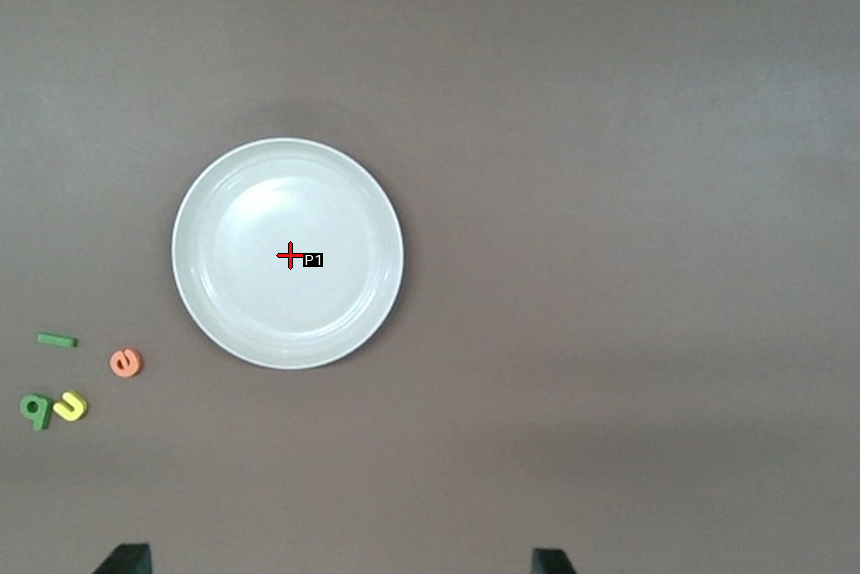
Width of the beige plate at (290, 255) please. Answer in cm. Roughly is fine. 20
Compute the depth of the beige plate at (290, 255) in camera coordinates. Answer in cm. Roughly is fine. 57
